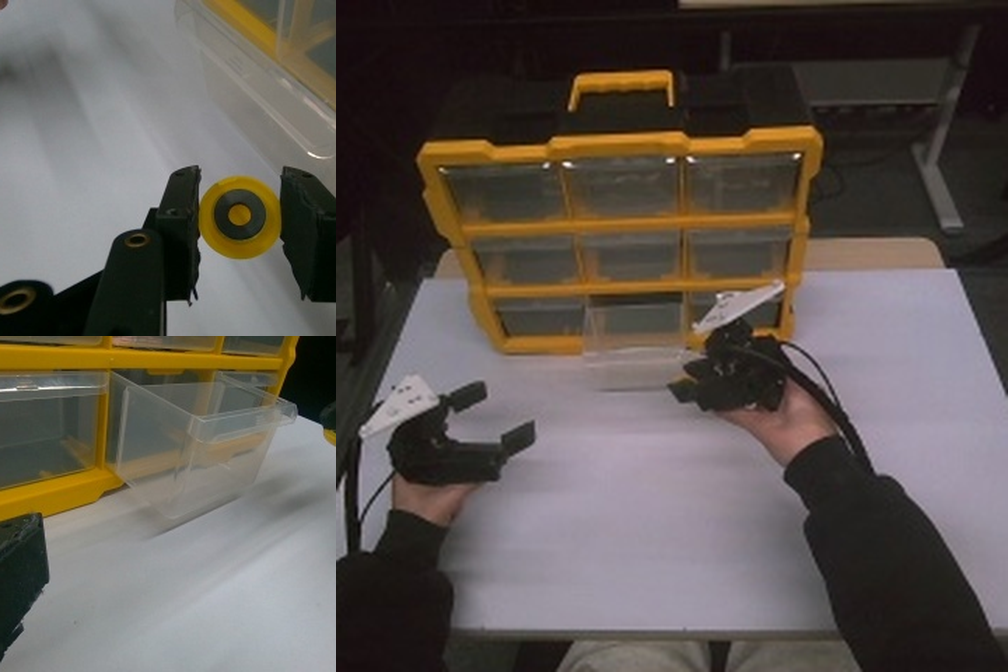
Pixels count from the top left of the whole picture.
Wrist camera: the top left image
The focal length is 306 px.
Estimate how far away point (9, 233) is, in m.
0.212
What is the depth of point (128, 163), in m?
0.234
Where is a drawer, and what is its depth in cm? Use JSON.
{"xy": [304, 105], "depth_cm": 11.6}
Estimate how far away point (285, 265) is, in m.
0.186
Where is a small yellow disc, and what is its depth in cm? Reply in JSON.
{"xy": [238, 215], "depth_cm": 8.9}
